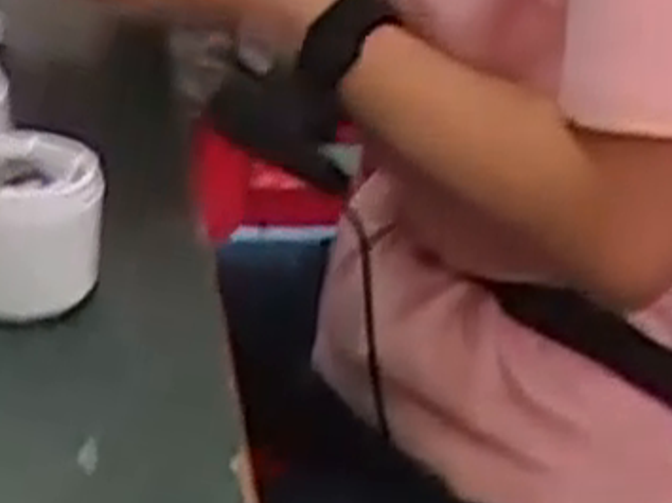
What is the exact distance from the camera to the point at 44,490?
45.7 centimetres

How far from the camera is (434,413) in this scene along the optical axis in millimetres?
753

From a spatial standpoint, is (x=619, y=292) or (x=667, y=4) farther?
(x=619, y=292)

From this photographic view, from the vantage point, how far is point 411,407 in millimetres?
759

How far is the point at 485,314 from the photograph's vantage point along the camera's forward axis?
29.43 inches

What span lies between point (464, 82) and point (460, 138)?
2.5cm

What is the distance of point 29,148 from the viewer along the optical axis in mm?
542

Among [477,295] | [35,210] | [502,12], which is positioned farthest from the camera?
[477,295]

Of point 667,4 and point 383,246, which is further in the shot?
point 383,246

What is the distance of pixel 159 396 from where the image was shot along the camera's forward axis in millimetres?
481

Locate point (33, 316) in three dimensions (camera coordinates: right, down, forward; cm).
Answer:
(-11.0, 2.4, 53.1)

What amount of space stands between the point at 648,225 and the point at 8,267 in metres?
0.256

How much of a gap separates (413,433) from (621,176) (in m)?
0.230

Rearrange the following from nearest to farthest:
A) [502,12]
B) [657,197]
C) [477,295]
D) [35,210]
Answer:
[35,210]
[657,197]
[502,12]
[477,295]

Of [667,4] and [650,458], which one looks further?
[650,458]

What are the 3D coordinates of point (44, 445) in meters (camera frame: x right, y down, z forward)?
(-0.092, 0.061, 0.465)

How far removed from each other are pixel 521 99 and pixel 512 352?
15.8 cm

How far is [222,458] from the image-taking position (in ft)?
1.523

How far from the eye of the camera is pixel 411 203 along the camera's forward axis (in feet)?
2.417

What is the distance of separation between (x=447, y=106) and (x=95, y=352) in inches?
9.23

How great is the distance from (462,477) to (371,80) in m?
0.212

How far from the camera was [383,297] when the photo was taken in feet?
2.578

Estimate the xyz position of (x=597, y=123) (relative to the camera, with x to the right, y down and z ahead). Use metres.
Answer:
(0.100, -0.049, 0.575)
